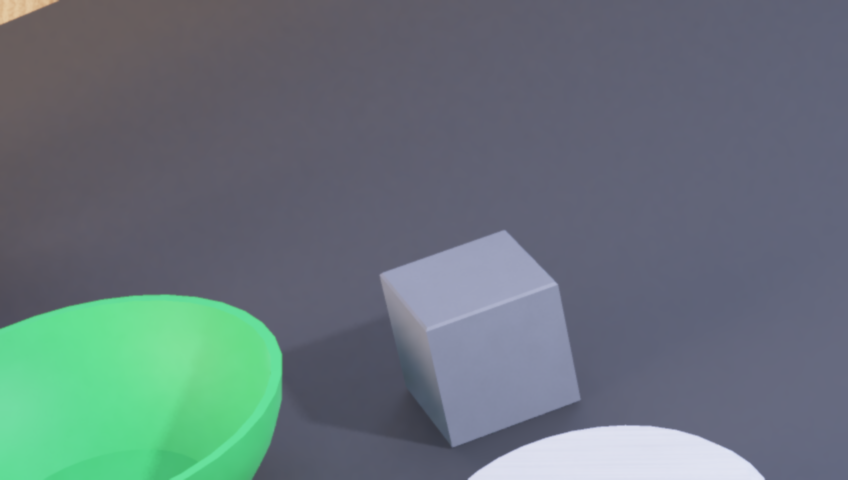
Tell me how far into the scene the block @ (481, 337) sits, measured from the camera. Roughly is fine.
About 66 centimetres.
Does the gap between the lens and the surface at (15, 460) exceed 90 centimetres? (yes/no)
No.
Measure the straight-line distance from the surface at (424, 399) to the block @ (481, 337). Roughly is fine.
About 3 centimetres.
So which is further, the surface at (37, 183) or the surface at (609, 437)?
The surface at (37, 183).
Which is nearer in depth, the surface at (571, 145) or the surface at (424, 399)?
The surface at (424, 399).
